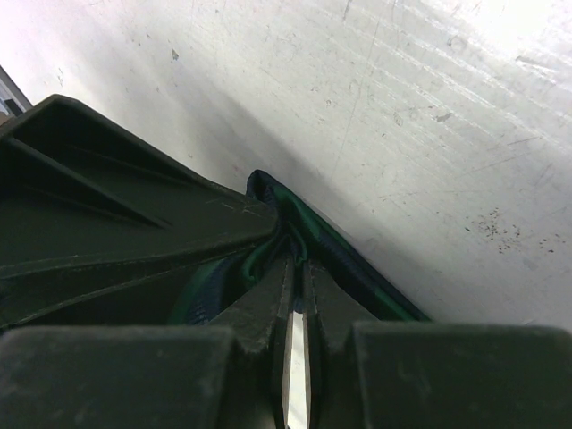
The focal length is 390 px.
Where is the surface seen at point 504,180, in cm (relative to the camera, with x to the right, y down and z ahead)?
(4.8, -0.7, 8.3)

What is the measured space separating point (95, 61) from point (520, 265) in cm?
24.7

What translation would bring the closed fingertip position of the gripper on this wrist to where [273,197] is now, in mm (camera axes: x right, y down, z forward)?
(-9, -25, 0)

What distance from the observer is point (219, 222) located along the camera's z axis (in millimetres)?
126

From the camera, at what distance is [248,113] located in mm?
142

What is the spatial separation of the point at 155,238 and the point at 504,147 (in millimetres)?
94

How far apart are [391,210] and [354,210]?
0.015 m

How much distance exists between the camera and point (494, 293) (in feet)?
0.321

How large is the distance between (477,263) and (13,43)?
442 mm

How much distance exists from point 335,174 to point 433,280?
0.044 metres

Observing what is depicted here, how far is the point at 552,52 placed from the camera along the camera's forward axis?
66 mm

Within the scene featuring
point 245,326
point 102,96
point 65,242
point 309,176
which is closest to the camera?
point 245,326

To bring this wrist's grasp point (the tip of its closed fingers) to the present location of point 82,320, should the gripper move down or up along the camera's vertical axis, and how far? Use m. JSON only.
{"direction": "down", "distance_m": 0.019}

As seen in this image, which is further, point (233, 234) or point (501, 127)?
point (233, 234)

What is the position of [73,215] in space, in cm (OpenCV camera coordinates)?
(-6.1, 0.0, 11.4)

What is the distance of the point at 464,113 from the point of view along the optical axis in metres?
0.083

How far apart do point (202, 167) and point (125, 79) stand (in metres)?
0.071

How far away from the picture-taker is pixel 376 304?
125 millimetres

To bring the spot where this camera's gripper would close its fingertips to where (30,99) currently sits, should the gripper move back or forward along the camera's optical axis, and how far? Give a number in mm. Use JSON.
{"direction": "forward", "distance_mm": 287}

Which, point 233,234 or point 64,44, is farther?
point 64,44

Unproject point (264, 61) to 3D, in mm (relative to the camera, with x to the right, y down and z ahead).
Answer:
(-7, -49, 124)

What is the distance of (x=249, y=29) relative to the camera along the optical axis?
122 mm

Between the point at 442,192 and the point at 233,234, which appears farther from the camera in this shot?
the point at 233,234

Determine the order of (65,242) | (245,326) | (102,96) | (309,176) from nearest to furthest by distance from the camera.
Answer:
(245,326), (65,242), (309,176), (102,96)

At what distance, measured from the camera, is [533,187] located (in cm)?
7.9

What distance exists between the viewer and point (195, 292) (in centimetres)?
15.2

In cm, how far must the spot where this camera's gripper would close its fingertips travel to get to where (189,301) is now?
4.4
